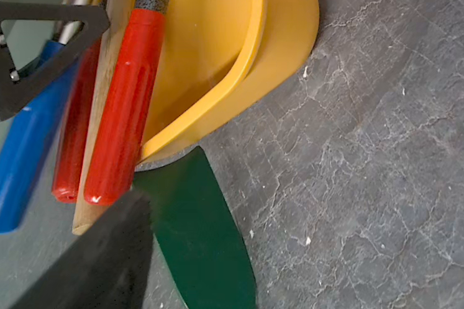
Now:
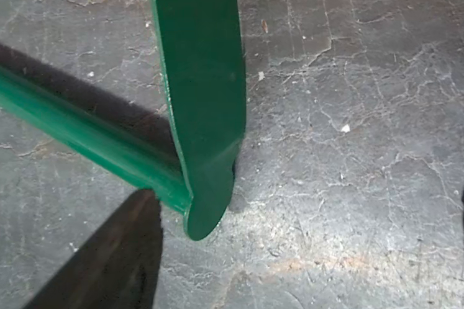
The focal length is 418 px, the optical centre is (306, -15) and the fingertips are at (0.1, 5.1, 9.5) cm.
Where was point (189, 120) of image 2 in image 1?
[197, 293]
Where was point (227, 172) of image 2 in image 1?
out of view
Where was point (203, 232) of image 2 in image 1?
out of view
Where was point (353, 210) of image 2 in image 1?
[336, 307]
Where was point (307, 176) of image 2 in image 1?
[301, 298]
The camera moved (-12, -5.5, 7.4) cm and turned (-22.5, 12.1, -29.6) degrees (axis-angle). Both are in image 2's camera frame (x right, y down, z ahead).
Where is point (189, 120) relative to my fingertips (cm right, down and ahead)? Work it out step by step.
Same point in image 1: (197, 293)
Lens distortion: small
With the camera's turn undone = (197, 293) rotated by (22.5, -12.1, 29.6) degrees = (29, 8)
Parallax in x = 29 - 189 = -160 px
Pixels from centre = 29 - 306 = -277 px
Depth = (focal length × move right - pixels from centre × move ahead) / parallax = (418 × (-12) - (-277) × 7.4) / (-160) = (-5016 - (-2049.8)) / (-160) = -2966.2 / (-160) = 18.5 cm
Right of the camera ≈ -5.2 cm
Down from the camera ≈ 5.6 cm
From the fingertips = (right, down, depth) - fingertips = (-5.2, 5.6, 18.5) - (0.1, 5.1, 9.5) = (-5.3, 0.5, 9.0) cm
Between the fingers? no
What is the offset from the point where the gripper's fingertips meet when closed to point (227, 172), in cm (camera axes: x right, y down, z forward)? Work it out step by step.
Same point in image 1: out of view, so can't triangulate
Depth by eye ≈ 21.9 cm
Right of the camera ≈ -4.1 cm
Down from the camera ≈ 9.2 cm
From the fingertips = (right, down, depth) - fingertips = (-4.1, 9.2, 21.9) - (0.1, 5.1, 9.5) = (-4.2, 4.1, 12.4) cm
Between the fingers? no
